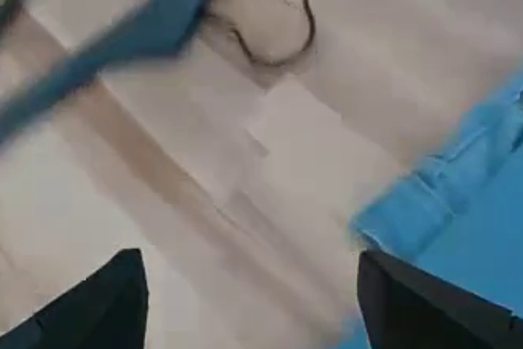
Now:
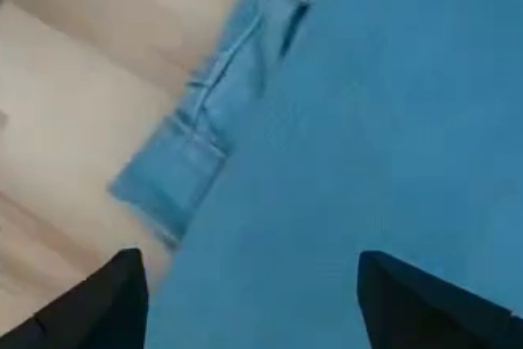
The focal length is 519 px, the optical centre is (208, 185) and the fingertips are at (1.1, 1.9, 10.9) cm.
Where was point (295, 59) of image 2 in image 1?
out of view
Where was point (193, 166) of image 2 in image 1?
[426, 215]
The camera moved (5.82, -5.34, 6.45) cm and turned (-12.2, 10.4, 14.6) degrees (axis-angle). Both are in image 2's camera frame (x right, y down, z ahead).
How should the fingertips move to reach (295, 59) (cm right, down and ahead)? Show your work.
In image 1: out of view, so can't triangulate
Depth by eye ~ 17.9 cm
Right of the camera = (x - centre x) * depth / focal length = (295 - 208) * 17.9 / 519 = 3.0 cm
Down from the camera = (y - centre y) * depth / focal length = (59 - 185) * 17.9 / 519 = -4.3 cm
Offset = (right, down, depth) - fingertips = (3.0, -4.3, 17.9) - (1.1, 1.9, 10.9) = (1.9, -6.2, 7.0) cm
If I closed now, would that point be between the fingertips? no
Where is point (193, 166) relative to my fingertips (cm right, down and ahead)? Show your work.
In image 1: (426, 215)
Lens distortion: small
Without the rotation = (426, 215) rotated by (12.2, -10.4, -14.6) degrees = (313, 64)
Shift in x = 313 - 193 = 120 px
Pixels from centre = 313 - 208 = 105 px
Depth = (focal length * move right - pixels from centre * move ahead) / shift = (519 * 5.82 - 105 * 6.45) / 120 = (3020.58 - 677.25) / 120 = 2343.33 / 120 = 19.5 cm
Right of the camera = (x - centre x) * depth / focal length = (193 - 208) * 19.5 / 519 = -0.6 cm
Down from the camera = (y - centre y) * depth / focal length = (166 - 185) * 19.5 / 519 = -0.7 cm
Offset = (right, down, depth) - fingertips = (-0.6, -0.7, 19.5) - (1.1, 1.9, 10.9) = (-1.7, -2.6, 8.6) cm
If I closed now, would that point be between the fingertips? no
